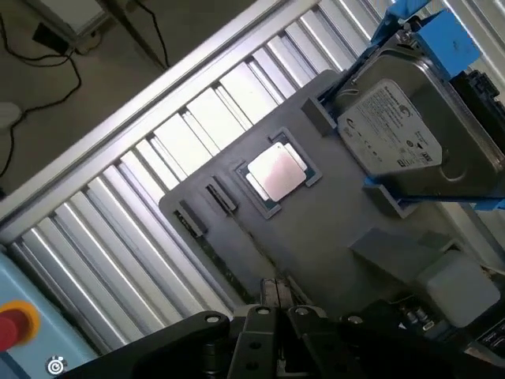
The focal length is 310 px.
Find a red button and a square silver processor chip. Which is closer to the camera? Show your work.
Red button: at (14, 323), depth ≈ 24.0 cm
Square silver processor chip: at (278, 171), depth ≈ 27.4 cm
Depths: 24.0 < 27.4
Closer: red button
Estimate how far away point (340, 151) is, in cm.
28.8
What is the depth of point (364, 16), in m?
0.30
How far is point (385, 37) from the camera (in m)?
0.16
